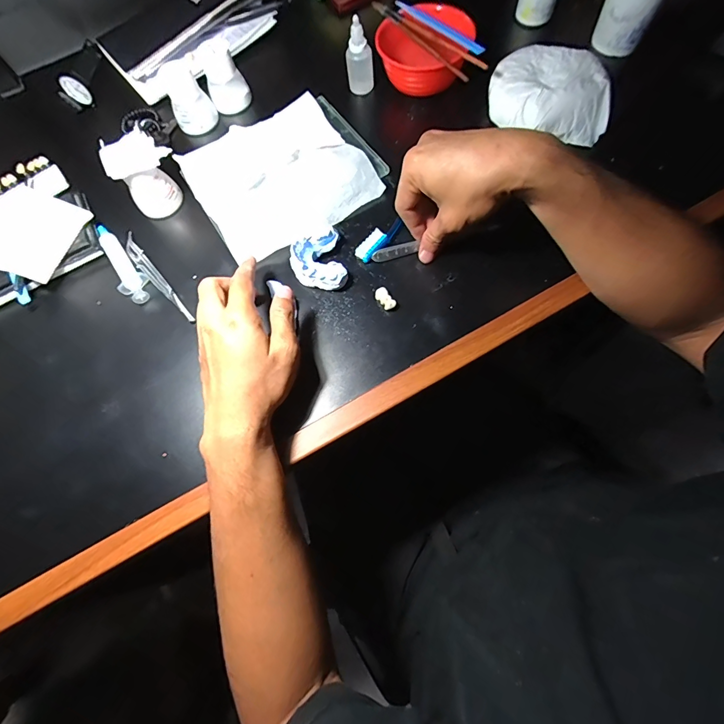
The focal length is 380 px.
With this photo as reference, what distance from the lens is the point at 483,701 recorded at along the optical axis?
22.8cm

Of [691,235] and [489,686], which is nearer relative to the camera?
[489,686]

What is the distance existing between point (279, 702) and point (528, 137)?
1.461 ft

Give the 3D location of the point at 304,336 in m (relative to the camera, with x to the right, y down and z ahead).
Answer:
(-0.057, -0.025, 0.371)

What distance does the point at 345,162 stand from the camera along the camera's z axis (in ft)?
1.38

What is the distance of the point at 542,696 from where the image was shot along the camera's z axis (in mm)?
191

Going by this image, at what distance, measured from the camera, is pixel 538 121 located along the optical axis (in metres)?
0.40

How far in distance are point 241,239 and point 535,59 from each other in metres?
0.38

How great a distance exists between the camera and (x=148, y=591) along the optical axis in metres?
0.98

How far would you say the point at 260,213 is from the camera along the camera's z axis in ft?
1.45

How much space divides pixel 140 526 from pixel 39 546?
0.290ft

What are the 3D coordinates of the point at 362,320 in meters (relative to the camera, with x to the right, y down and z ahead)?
(0.000, -0.041, 0.375)

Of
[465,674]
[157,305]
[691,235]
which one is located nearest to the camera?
[465,674]

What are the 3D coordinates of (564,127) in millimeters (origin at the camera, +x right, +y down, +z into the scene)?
(214, -248, 401)

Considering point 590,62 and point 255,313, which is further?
point 590,62

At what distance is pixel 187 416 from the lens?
0.35 metres

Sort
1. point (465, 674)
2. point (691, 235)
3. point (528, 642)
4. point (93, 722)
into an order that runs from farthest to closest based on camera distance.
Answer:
point (93, 722) → point (691, 235) → point (465, 674) → point (528, 642)

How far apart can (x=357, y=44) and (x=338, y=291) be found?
0.30 metres

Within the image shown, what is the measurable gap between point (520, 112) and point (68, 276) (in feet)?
1.71

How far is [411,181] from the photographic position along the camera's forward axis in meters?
0.33

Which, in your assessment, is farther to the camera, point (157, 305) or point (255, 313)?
point (157, 305)

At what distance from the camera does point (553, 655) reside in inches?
8.19

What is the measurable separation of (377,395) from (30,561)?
326mm
